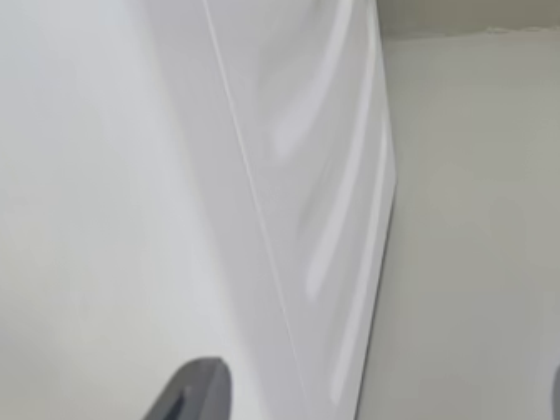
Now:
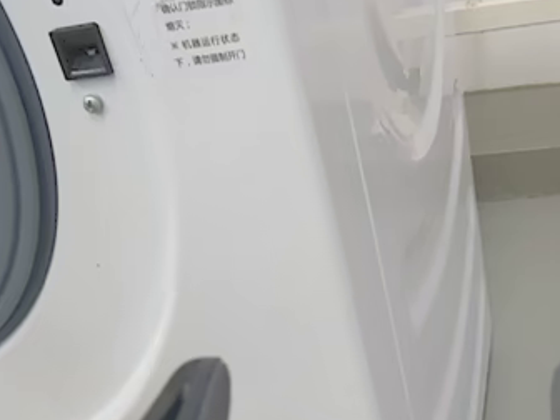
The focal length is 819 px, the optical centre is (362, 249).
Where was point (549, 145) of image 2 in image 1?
out of view
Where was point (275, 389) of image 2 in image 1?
[85, 232]
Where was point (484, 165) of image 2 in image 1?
out of view
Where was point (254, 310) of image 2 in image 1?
[43, 113]
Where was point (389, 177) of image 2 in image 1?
out of view
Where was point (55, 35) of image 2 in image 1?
out of view
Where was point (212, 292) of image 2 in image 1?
out of view
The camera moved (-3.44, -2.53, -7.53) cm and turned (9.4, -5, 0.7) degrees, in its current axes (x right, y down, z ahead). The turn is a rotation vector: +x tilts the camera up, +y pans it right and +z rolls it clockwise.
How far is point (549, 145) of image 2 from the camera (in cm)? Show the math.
Same point in image 1: out of view, so can't triangulate
Estimated depth ~ 102.3 cm
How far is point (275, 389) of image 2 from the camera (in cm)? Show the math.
Same point in image 1: (85, 232)
Lens distortion: small
With the camera's turn undone = (85, 232) rotated by (-9.4, 5, -0.7) degrees = (161, 369)
Parallax in x = 161 - 275 = -114 px
Pixels from centre = 161 - 362 = -201 px
Depth = (focal length * move right - pixels from centre * move ahead) / parallax = (819 * (-3.44) - (-201) * (-7.53)) / (-114) = (-2817.36 - 1513.53) / (-114) = -4330.89 / (-114) = 38.0 cm
